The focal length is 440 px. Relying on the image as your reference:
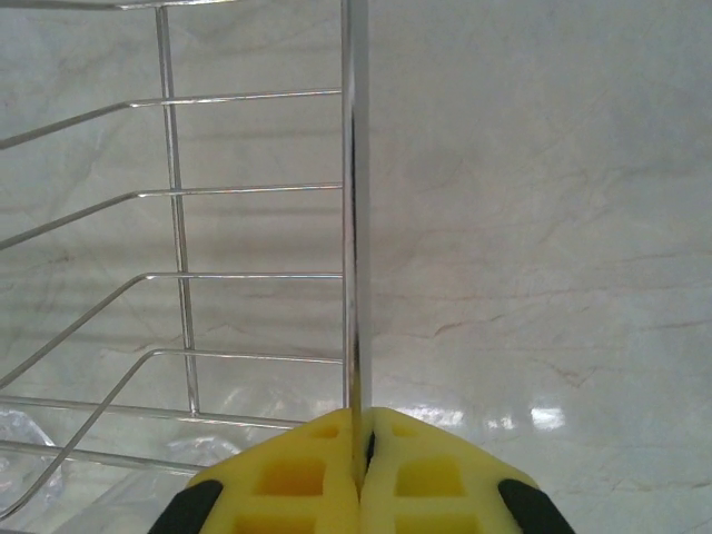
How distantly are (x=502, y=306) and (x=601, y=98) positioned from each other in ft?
0.263

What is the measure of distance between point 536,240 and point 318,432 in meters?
0.118

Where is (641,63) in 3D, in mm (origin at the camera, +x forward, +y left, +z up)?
(144, -96, 68)

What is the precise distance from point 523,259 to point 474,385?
5.4 cm

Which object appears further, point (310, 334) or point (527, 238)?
point (310, 334)

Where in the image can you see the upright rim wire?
(354, 223)

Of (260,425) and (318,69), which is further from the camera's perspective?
(260,425)

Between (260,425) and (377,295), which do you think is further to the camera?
(260,425)

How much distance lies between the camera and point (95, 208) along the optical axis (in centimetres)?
19.3

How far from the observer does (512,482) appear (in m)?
0.062

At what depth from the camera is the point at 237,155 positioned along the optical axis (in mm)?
176

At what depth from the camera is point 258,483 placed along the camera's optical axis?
65mm

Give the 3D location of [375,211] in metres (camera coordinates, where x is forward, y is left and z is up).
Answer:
(0.169, -0.010, 0.022)

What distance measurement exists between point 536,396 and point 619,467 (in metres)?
0.043

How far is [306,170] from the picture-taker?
6.76 inches

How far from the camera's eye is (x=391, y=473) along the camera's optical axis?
0.066 m

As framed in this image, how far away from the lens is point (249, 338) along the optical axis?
19.1cm

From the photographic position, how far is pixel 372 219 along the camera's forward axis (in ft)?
0.558
